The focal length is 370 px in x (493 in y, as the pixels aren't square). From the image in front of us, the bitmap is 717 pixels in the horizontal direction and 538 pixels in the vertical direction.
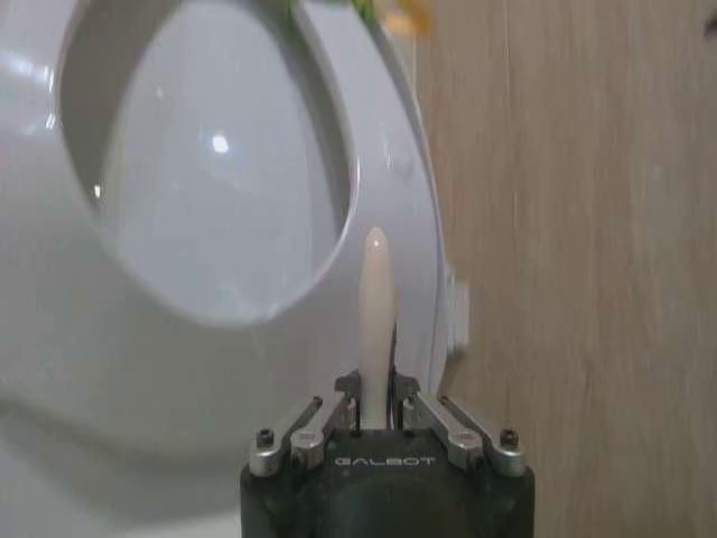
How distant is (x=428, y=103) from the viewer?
0.818 meters

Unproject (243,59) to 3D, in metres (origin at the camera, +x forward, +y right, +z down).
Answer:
(0.370, -0.121, -0.164)

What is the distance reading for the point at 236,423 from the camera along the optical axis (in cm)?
26.5

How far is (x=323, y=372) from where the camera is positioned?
0.289 m

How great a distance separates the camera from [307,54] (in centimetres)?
38.1

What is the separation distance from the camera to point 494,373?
58.3 cm

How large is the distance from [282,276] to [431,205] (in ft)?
0.480

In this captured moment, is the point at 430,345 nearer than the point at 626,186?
Yes

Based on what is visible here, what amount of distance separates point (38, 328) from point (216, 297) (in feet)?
0.394

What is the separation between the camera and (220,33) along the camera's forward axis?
0.364m

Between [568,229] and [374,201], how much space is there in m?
0.346

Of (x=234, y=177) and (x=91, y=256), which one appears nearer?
(x=91, y=256)

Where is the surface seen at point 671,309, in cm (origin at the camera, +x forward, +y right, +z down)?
(39.9, 34.2, 2.9)

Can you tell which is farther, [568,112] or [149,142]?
[568,112]

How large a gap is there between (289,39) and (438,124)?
46.5 cm

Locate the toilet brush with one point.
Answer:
(374,319)

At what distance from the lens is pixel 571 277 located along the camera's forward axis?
0.500 meters

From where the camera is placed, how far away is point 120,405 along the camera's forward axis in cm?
22.8
